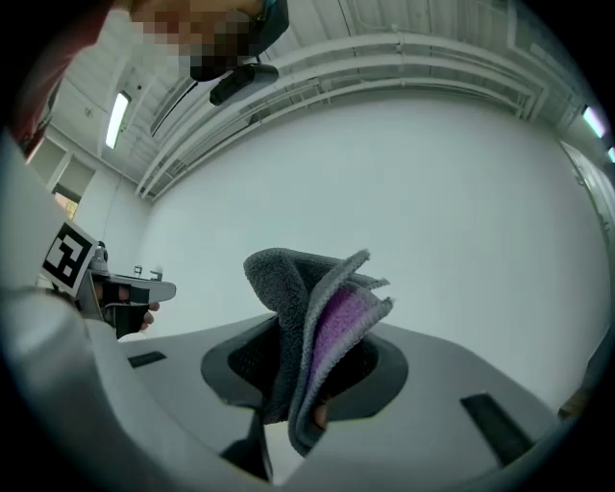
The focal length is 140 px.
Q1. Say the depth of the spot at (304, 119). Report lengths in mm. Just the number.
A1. 1018

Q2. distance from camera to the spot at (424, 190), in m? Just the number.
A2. 0.504

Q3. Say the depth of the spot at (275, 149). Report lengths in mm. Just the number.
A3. 982

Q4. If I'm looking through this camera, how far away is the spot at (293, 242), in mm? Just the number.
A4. 632

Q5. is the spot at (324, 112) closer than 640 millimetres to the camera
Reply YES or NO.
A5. NO.

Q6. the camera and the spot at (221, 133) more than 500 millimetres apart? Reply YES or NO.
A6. YES.

